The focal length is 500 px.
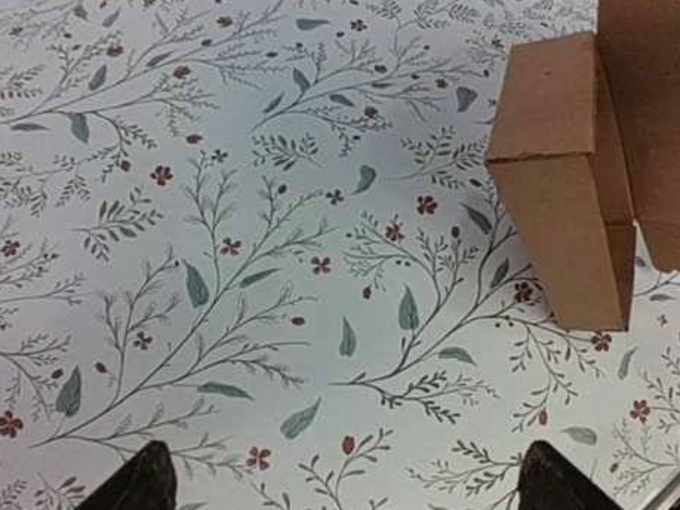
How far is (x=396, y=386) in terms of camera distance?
31.3 cm

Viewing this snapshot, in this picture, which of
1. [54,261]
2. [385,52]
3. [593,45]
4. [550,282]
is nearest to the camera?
[593,45]

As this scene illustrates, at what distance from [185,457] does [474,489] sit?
0.585ft

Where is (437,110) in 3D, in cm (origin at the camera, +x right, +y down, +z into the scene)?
(8.3, -12.2, 41.1)

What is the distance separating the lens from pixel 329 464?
0.288 metres

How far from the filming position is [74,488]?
260 millimetres

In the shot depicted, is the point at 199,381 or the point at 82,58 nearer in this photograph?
the point at 199,381

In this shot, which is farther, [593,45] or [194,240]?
[194,240]

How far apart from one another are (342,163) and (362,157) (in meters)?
0.016

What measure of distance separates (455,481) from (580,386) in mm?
114

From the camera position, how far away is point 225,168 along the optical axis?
363mm

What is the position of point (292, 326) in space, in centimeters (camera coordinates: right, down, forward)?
(-3.0, 4.6, 32.1)

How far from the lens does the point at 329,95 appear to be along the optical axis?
0.403 meters

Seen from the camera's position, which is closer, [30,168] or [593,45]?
[593,45]

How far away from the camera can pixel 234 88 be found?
39.6 centimetres

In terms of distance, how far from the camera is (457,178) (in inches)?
15.11

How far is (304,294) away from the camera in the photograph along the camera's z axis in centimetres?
33.2

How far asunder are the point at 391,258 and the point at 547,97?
161 mm

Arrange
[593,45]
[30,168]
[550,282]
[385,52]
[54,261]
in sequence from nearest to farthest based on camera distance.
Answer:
[593,45] → [550,282] → [54,261] → [30,168] → [385,52]

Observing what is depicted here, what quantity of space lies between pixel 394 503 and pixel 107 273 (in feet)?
0.779

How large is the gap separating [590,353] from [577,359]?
13 mm

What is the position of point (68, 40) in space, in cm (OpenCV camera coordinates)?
(-25.9, -19.8, 40.1)

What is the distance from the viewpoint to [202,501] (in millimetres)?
269
